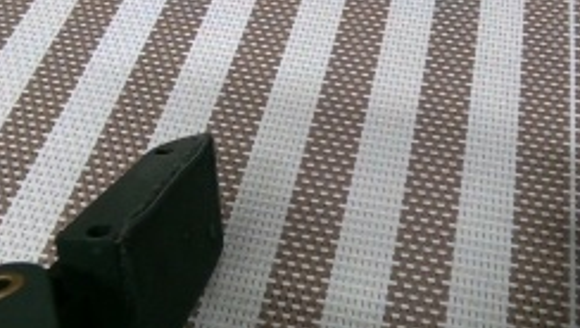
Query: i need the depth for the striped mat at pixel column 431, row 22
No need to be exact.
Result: Close to 5 in.
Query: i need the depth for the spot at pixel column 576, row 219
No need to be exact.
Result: Close to 4 in.
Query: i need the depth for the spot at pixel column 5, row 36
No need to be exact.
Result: Close to 5 in.
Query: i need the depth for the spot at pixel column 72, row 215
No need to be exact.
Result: Close to 4 in.
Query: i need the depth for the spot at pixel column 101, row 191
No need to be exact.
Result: Close to 4 in.
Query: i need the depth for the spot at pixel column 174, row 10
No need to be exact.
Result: Close to 5 in.
